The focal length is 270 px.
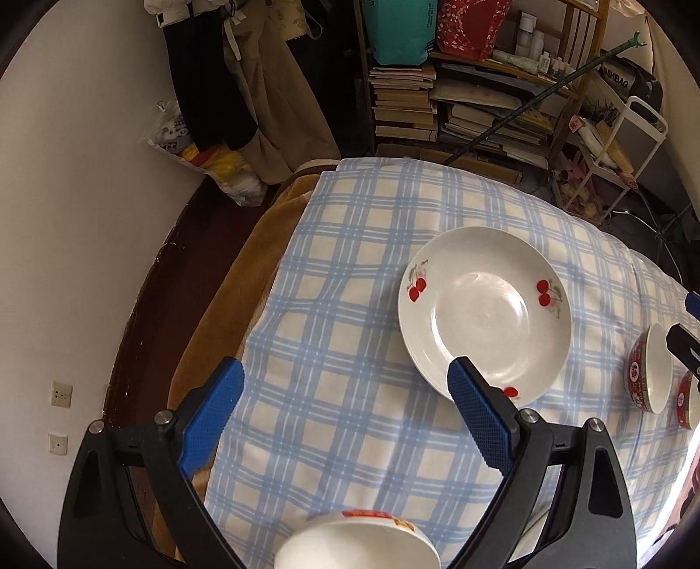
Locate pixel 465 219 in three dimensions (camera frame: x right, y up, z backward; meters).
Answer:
(0.141, 0.077, -0.291)

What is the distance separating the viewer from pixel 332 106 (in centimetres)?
77.4

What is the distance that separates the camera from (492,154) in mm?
793

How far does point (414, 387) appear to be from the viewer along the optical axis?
226 millimetres

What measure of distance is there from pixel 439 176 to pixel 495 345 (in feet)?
0.760

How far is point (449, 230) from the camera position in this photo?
0.943ft

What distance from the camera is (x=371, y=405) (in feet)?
0.747

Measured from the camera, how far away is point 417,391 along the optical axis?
0.736ft

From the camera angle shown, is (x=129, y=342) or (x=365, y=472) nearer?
(x=365, y=472)

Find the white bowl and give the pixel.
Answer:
(358, 544)

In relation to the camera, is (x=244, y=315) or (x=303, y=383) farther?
(x=244, y=315)

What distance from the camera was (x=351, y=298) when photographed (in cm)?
27.5

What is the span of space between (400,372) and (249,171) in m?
0.840

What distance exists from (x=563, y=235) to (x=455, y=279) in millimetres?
180

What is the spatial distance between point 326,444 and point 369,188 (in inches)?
12.05

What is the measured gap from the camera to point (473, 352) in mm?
232

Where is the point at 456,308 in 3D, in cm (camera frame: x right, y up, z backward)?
(10.9, -2.4, -25.3)

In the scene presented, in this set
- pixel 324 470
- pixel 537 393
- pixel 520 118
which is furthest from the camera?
pixel 520 118
